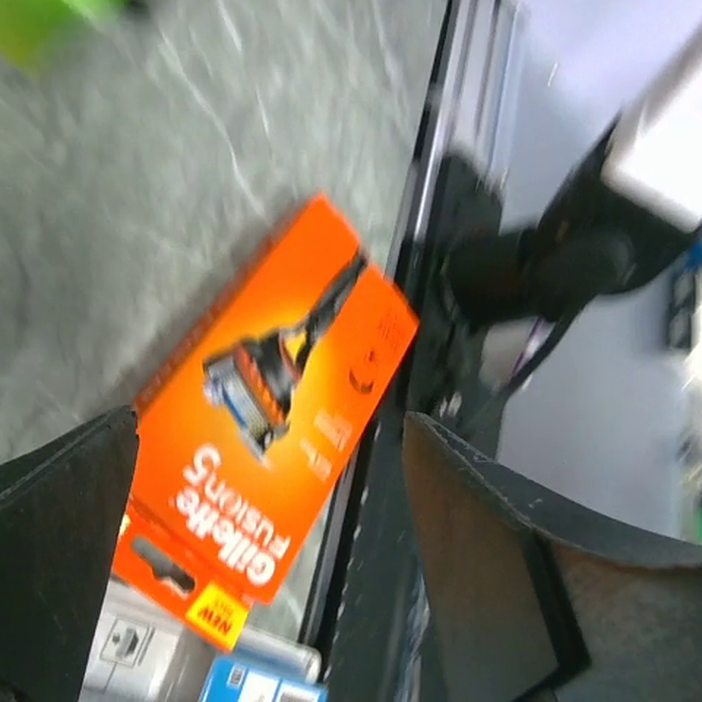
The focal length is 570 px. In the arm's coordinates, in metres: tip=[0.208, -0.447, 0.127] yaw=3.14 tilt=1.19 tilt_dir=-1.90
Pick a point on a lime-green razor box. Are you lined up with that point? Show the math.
Lime-green razor box: at (19, 29)
Where the gripper would land if lowered vertically: (106, 436)
Offset right in the picture ≈ -0.057 m
Offset up in the picture ≈ 0.134 m
Picture right, in the arm's axes = (cos(yaw), sin(yaw)) = (cos(3.14), sin(3.14)) = (-1.000, 0.002)
Picture up, in the arm's axes = (-sin(yaw), cos(yaw)) = (-0.002, -1.000)
Move = offset right × picture right + offset up × picture up = -0.057 × (-1.000, 0.002) + 0.134 × (-0.002, -1.000) = (0.057, -0.134) m
Goal = tip + move = (0.208, -0.447) + (0.057, -0.134) = (0.265, -0.581) m
Distance to move = √(0.057² + (-0.134)²) = 0.146 m
Lined up (within 0.02 m)? 0.146 ≥ 0.02, so no
